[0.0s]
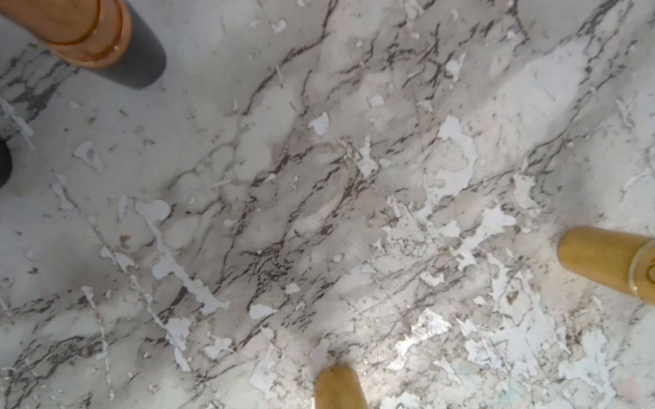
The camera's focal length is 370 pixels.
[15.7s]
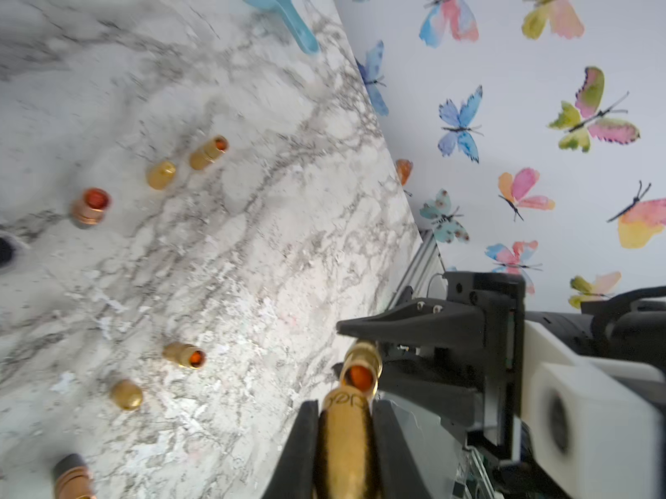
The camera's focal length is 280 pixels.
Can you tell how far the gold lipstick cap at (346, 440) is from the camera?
7 cm.
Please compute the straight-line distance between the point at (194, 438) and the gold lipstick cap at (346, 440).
29 cm.
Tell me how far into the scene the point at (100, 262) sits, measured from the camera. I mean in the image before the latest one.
12 cm.
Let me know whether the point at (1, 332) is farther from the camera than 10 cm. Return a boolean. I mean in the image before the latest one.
True
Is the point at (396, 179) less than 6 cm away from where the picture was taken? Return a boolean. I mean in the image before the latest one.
False
